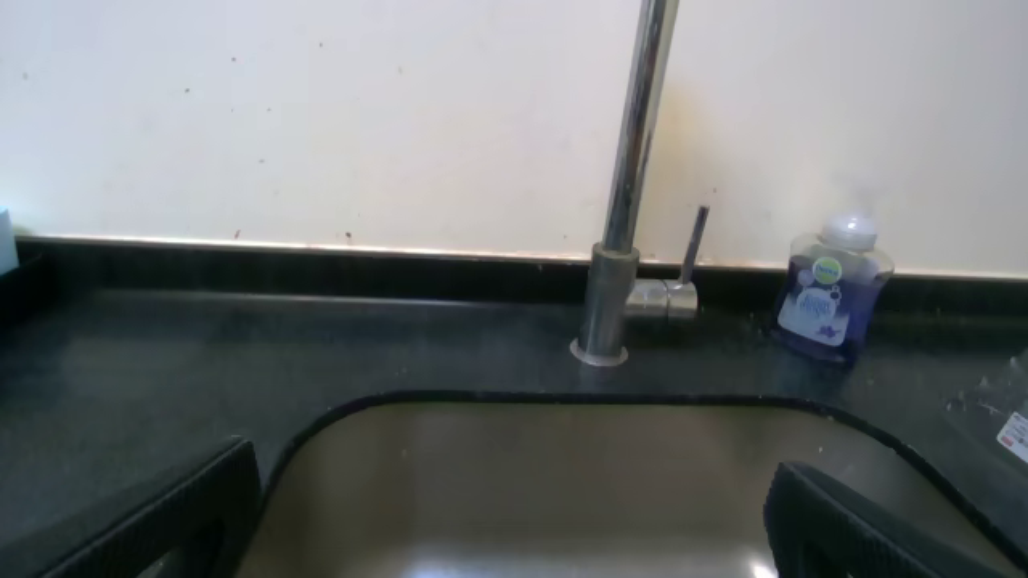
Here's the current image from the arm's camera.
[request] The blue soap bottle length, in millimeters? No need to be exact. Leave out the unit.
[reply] 113
